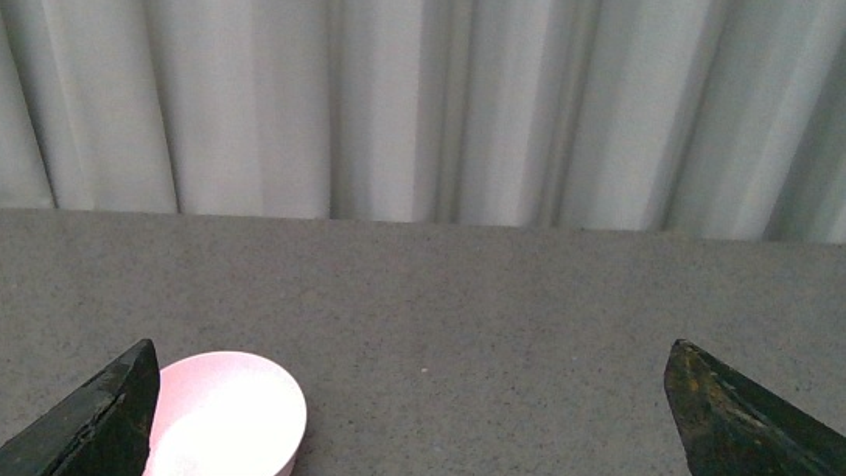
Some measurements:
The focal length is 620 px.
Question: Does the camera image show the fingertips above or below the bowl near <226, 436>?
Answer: above

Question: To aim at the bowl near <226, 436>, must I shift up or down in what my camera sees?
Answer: down

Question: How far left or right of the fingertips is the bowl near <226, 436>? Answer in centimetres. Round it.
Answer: 10 cm to the left

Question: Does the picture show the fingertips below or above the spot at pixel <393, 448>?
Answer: above

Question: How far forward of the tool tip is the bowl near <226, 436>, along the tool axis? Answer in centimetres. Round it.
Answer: 23 cm

